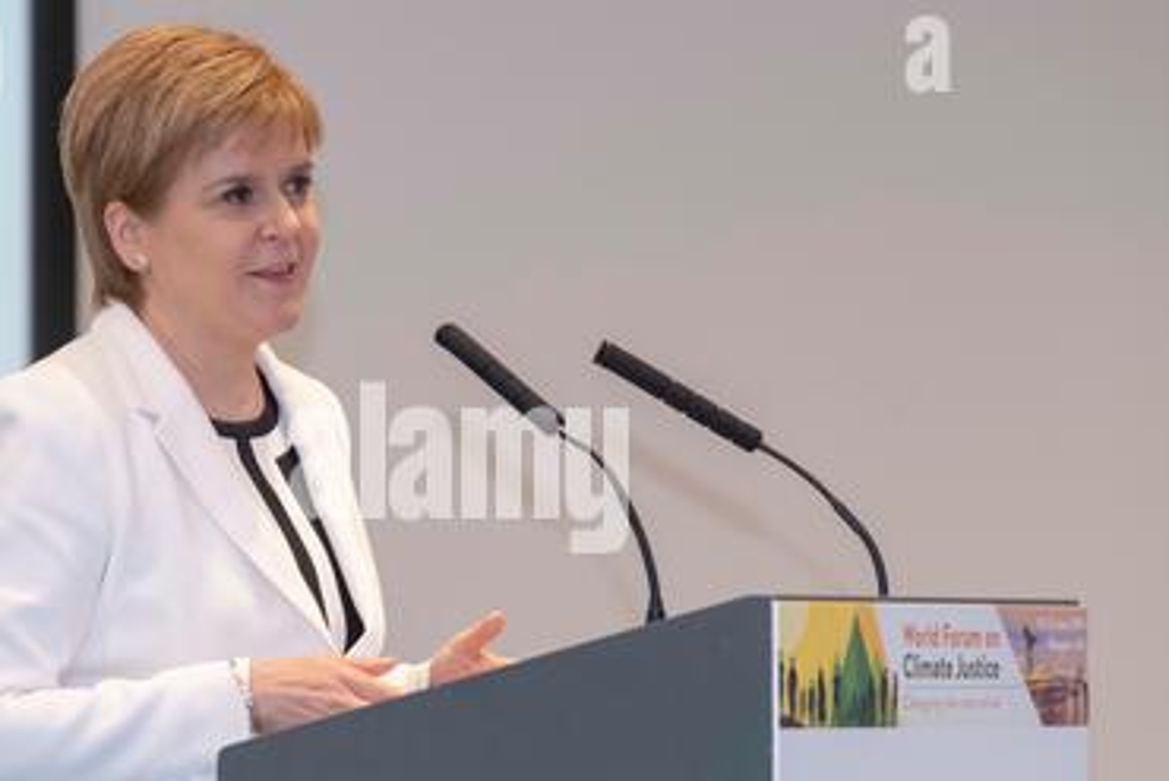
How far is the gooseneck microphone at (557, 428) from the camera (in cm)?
671.1
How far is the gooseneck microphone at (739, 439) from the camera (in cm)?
665.3
